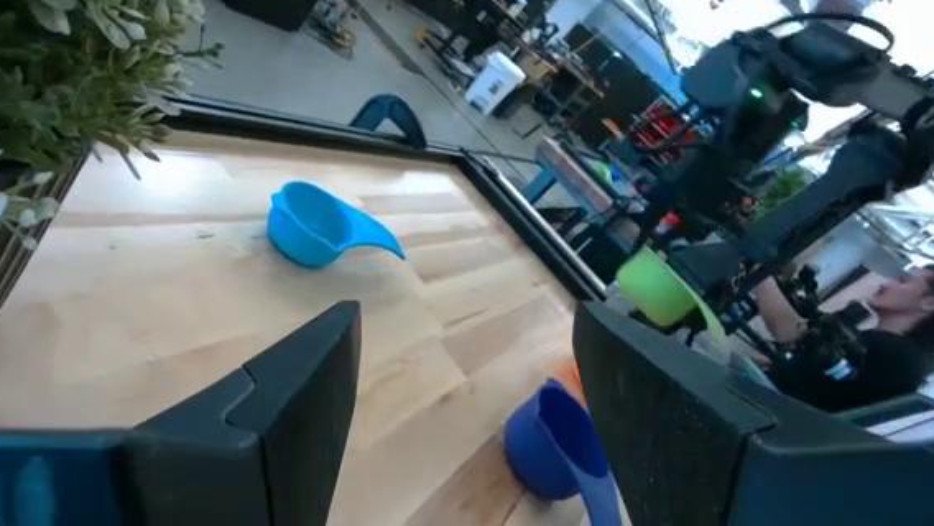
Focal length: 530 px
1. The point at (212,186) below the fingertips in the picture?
no
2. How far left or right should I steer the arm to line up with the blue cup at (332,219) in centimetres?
left 8.5 cm
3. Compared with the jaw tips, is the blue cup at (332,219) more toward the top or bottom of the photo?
top
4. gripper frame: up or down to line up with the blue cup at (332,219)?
down
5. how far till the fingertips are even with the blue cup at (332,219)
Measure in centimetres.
30.4 cm
